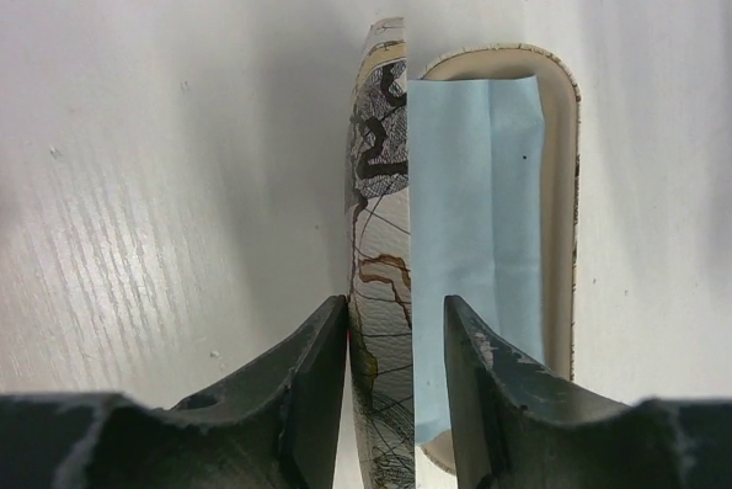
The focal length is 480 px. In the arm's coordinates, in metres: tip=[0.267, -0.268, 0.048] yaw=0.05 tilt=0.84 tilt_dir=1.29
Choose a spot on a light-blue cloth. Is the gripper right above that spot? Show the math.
Light-blue cloth: pixel (474, 131)
Where the gripper would land: (393, 306)
Offset right in the picture ≈ 0.043 m
Offset up in the picture ≈ 0.059 m
Picture right, in the arm's axes = (cos(yaw), sin(yaw)) = (cos(0.05), sin(0.05)) = (0.999, 0.050)
Picture up, in the arm's axes = (-sin(yaw), cos(yaw)) = (-0.050, 0.999)
Move = offset right × picture right + offset up × picture up = 0.043 × (0.999, 0.050) + 0.059 × (-0.050, 0.999) = (0.040, 0.061) m
Goal = tip + move = (0.267, -0.268) + (0.040, 0.061) = (0.307, -0.207) m
Length of the move = √(0.040² + 0.061²) = 0.073 m
Lined up (within 0.02 m)? 0.073 ≥ 0.02, so no
